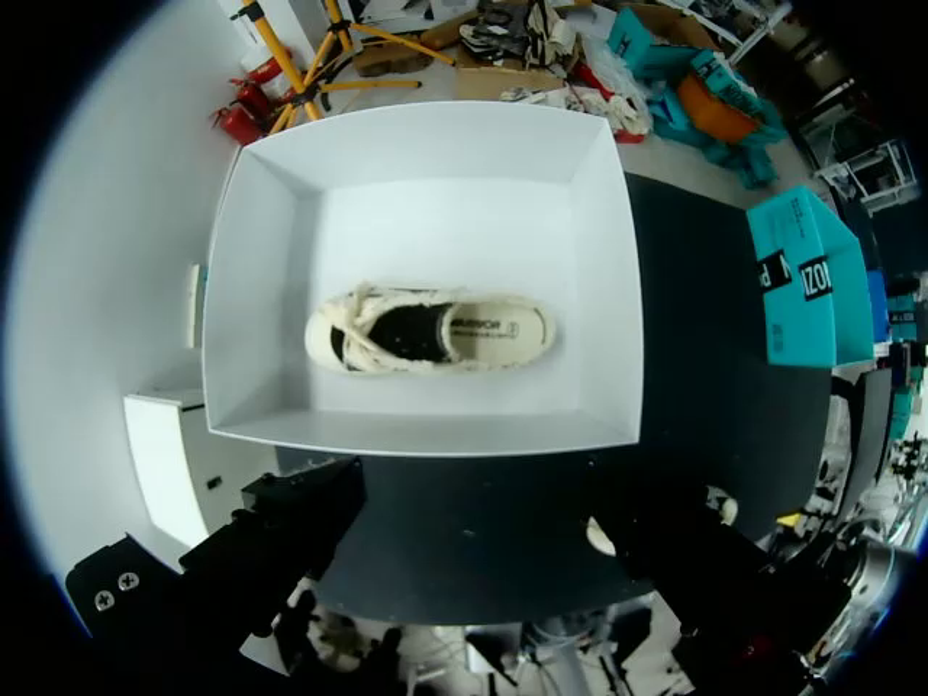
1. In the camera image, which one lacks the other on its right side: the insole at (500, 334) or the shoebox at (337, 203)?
The insole
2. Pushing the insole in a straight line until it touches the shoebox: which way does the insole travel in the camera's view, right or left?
Left
